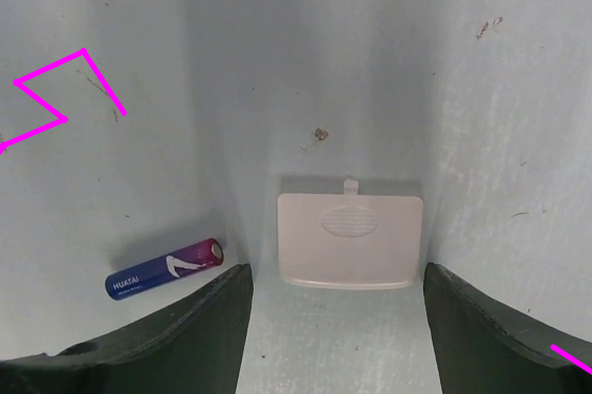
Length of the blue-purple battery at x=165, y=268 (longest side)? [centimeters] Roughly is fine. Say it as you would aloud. Four centimetres.
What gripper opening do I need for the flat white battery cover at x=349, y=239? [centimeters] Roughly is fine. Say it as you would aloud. Five centimetres.
